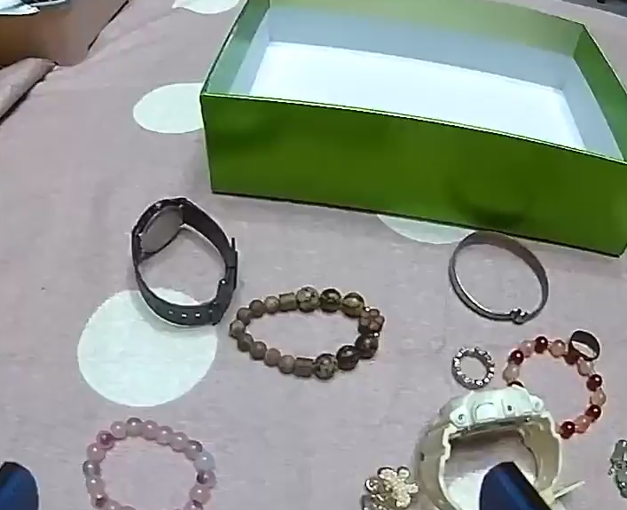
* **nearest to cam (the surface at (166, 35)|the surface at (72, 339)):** the surface at (72, 339)
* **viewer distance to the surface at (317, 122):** 0.285 m
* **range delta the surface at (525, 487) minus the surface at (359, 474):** -0.133 m
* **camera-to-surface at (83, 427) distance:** 0.231 m
